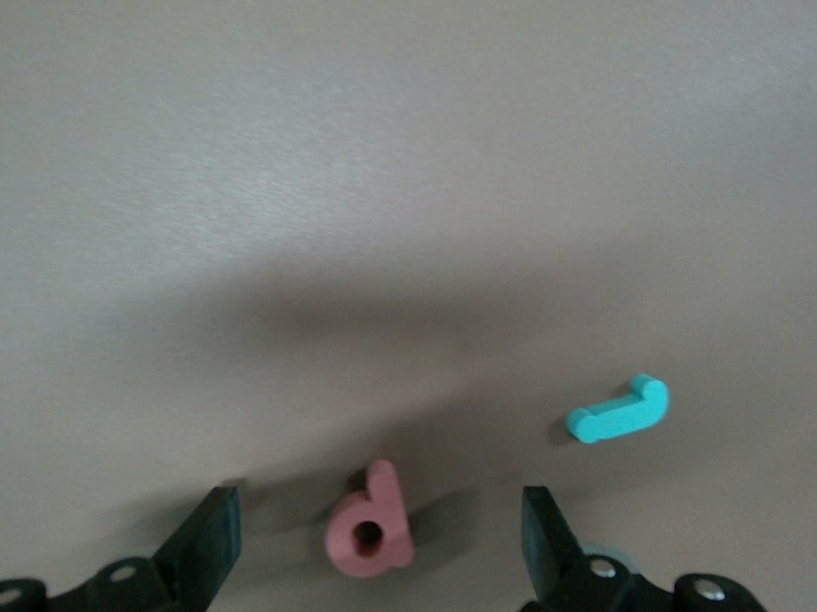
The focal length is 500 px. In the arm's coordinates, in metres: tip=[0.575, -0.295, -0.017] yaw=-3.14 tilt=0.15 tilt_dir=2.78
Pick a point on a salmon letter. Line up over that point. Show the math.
Salmon letter: at (369, 532)
Going straight down, the gripper lands at: (381, 498)
Offset right in the picture ≈ -0.004 m
Offset up in the picture ≈ -0.008 m
Picture right, in the arm's axes = (cos(yaw), sin(yaw)) = (cos(-3.14), sin(-3.14)) = (-1.000, -0.002)
Picture up, in the arm's axes = (-sin(yaw), cos(yaw)) = (0.002, -1.000)
Move = offset right × picture right + offset up × picture up = -0.004 × (-1.000, -0.002) + (-0.008) × (0.002, -1.000) = (0.004, 0.008) m
New position = tip + move = (0.575, -0.295) + (0.004, 0.008) = (0.579, -0.287) m
Length of the move = √(0.004² + 0.008²) = 0.009 m
Lined up to begin with (within 0.02 m)? 0.009 < 0.02, so yes
